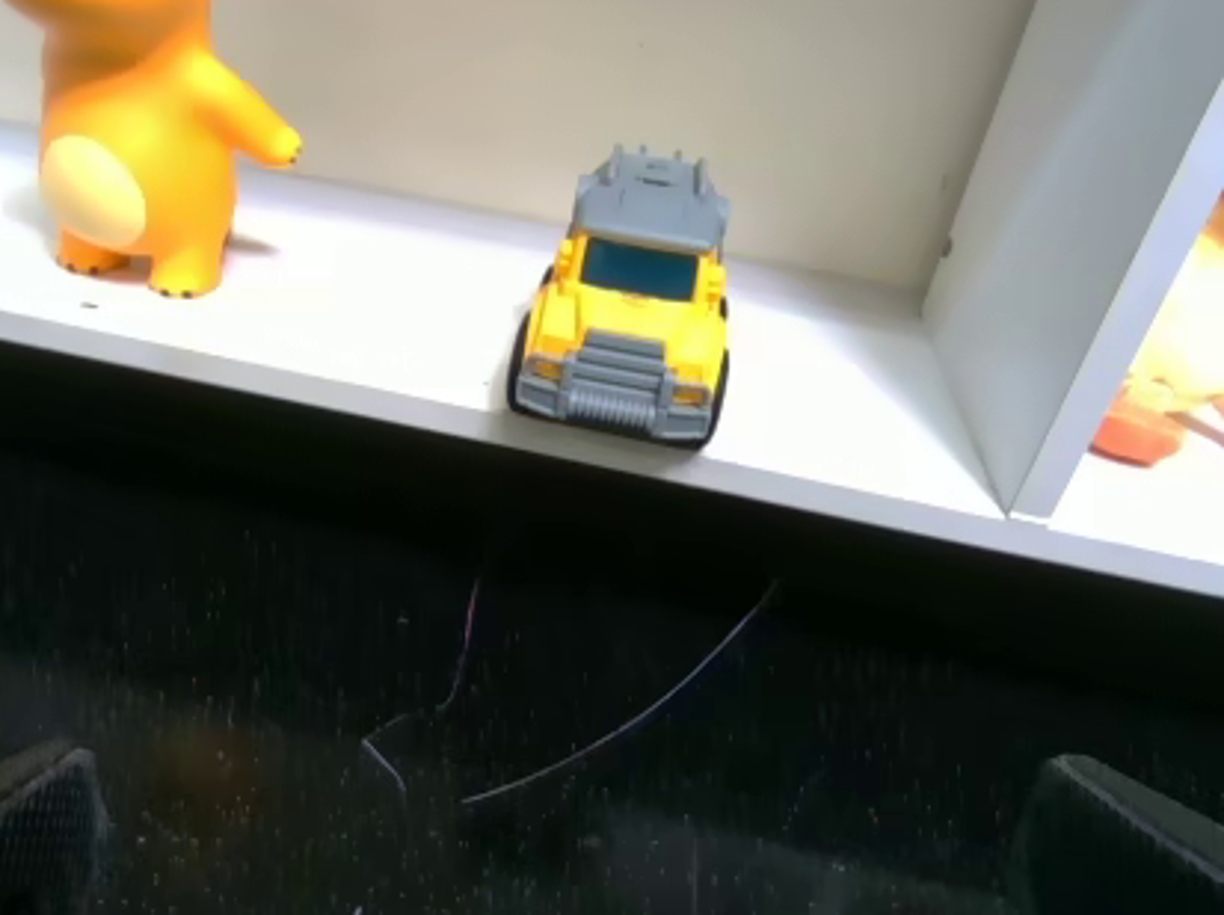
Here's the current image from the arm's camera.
### To grasp the yellow truck @ column 620, row 353, what opening width is needed?
roughly 5.2 cm

### Say the depth of the orange plush @ column 152, row 114.
roughly 30.6 cm

### Between the orange plush @ column 152, row 114 and the yellow truck @ column 620, row 353, what's the distance?
roughly 17.3 cm

### How far away from the viewer does the yellow truck @ column 620, row 353 sit?
roughly 26.3 cm

